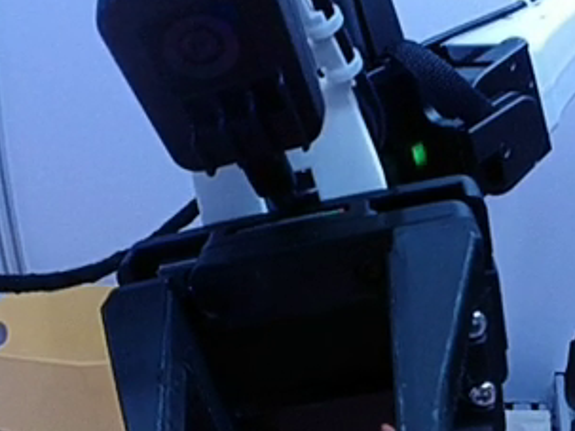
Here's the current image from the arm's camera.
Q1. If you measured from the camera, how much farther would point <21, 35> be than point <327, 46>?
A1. approx. 686 mm

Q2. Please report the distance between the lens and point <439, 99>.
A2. approx. 239 mm

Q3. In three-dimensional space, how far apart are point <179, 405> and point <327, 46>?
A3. approx. 88 mm

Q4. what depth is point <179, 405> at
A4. approx. 144 mm

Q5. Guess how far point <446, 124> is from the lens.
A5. approx. 239 mm

